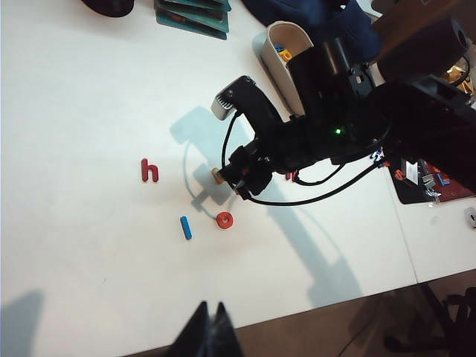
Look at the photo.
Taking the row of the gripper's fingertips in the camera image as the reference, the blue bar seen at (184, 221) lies above it.
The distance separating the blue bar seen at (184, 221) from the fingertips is 0.366m.
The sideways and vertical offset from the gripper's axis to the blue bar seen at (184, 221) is 0.075m to the left and 0.190m down.
